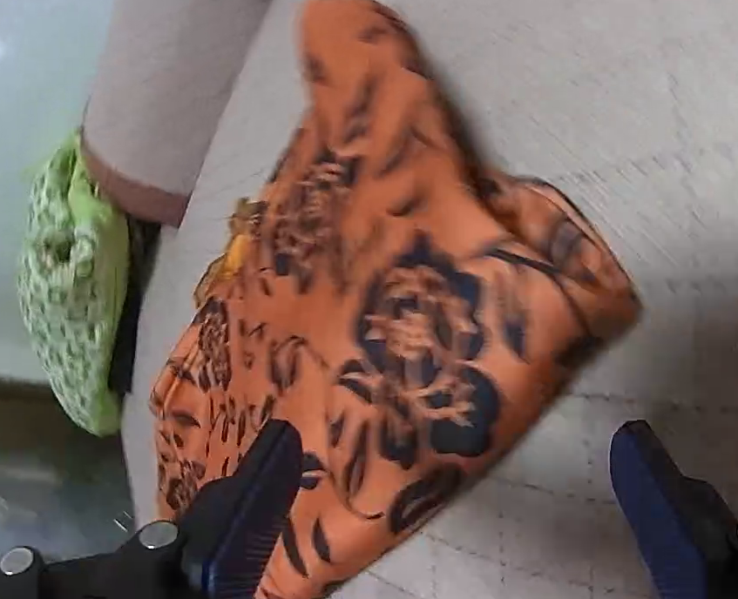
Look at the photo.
closer to camera: point (x=67, y=8) or point (x=639, y=487)? Format: JSON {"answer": "point (x=639, y=487)"}
Point (x=83, y=341) — depth? (in cm) Format: JSON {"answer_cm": 84.3}
Say which is more distant from the camera: point (x=199, y=565) or point (x=131, y=163). Format: JSON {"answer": "point (x=131, y=163)"}
From where this photo was taken, how far away is point (x=77, y=532)? (in cm) Format: JSON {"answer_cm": 112.1}
Give me the range from the camera to point (x=91, y=151). (in cm) Format: JSON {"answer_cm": 76.2}
How far apart are point (x=131, y=163) and point (x=199, y=565) in real space, point to point? (in cm) Format: JSON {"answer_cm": 78.0}
